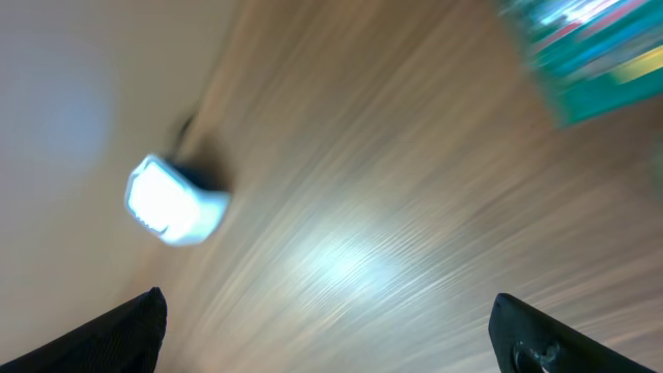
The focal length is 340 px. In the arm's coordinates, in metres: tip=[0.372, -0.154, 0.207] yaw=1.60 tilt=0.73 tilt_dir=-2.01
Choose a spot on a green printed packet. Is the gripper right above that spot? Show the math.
Green printed packet: pixel (595, 57)
Spot straight below the gripper: (501, 204)
Offset right in the picture ≈ 0.051 m
Offset up in the picture ≈ 0.102 m
Picture right, in the arm's axes = (cos(yaw), sin(yaw)) = (cos(1.60), sin(1.60)) = (-0.029, 1.000)
Picture up, in the arm's axes = (-sin(yaw), cos(yaw)) = (-1.000, -0.029)
Move = offset right × picture right + offset up × picture up = 0.051 × (-0.029, 1.000) + 0.102 × (-1.000, -0.029) = (-0.103, 0.048) m
Target = tip + move = (0.372, -0.154) + (-0.103, 0.048) = (0.269, -0.106) m
Distance to move = √((-0.103)² + 0.048²) = 0.114 m
Lined up (within 0.02 m)? 0.114 ≥ 0.02, so no
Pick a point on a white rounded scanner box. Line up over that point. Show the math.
White rounded scanner box: pixel (174, 202)
Spot straight below the gripper: (501, 204)
Offset right in the picture ≈ -0.414 m
Offset up in the picture ≈ -0.040 m
Picture right, in the arm's axes = (cos(yaw), sin(yaw)) = (cos(1.60), sin(1.60)) = (-0.029, 1.000)
Picture up, in the arm's axes = (-sin(yaw), cos(yaw)) = (-1.000, -0.029)
Move = offset right × picture right + offset up × picture up = -0.414 × (-0.029, 1.000) + (-0.040) × (-1.000, -0.029) = (0.052, -0.413) m
Target = tip + move = (0.372, -0.154) + (0.052, -0.413) = (0.424, -0.567) m
Distance to move = √(0.052² + (-0.413)²) = 0.416 m
Lined up before moving (within 0.02 m)? 0.416 ≥ 0.02, so no
